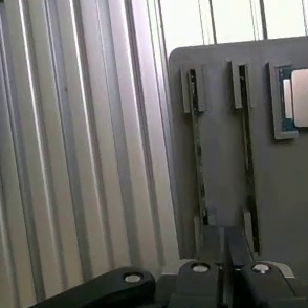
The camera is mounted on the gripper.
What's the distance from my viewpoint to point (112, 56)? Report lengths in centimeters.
Approx. 32.4 centimeters.
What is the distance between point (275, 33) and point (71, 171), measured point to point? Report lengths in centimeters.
Approx. 19.3 centimeters.
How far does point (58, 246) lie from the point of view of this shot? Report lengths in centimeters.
Approx. 34.2 centimeters.
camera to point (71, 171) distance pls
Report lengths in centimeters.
Approx. 33.5 centimeters.
